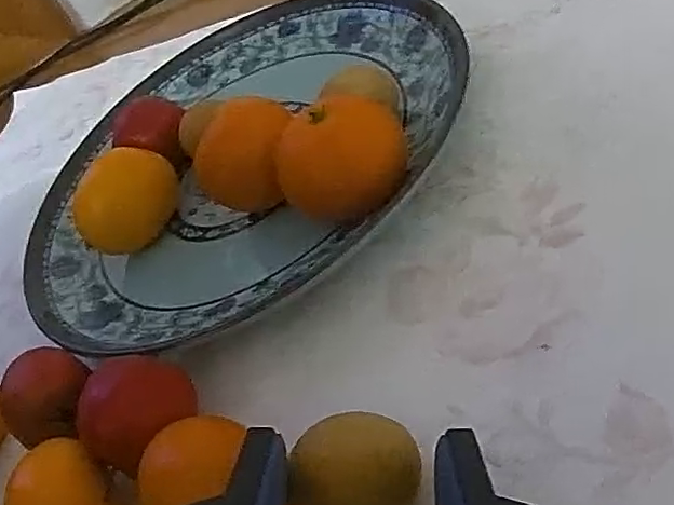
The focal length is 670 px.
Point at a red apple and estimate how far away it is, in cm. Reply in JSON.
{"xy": [149, 121], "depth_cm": 23.0}
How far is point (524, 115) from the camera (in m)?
0.19
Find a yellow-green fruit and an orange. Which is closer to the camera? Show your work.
Yellow-green fruit: pixel (353, 462), depth ≈ 12.2 cm
Orange: pixel (341, 160), depth ≈ 16.4 cm
Comparison: 12.2 < 16.4
Closer to the camera: yellow-green fruit
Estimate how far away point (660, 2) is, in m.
0.20
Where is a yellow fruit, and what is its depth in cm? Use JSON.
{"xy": [125, 194], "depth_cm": 20.4}
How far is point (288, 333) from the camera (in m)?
0.18
